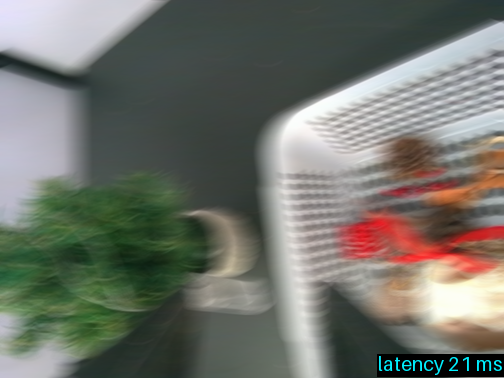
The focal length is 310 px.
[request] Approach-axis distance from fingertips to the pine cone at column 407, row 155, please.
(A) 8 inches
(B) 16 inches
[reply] (A) 8 inches
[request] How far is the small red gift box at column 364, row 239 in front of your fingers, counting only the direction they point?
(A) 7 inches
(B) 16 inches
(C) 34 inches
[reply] (A) 7 inches
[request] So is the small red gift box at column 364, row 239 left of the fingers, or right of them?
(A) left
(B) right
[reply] (B) right
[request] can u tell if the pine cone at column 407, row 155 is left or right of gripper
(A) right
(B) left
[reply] (A) right
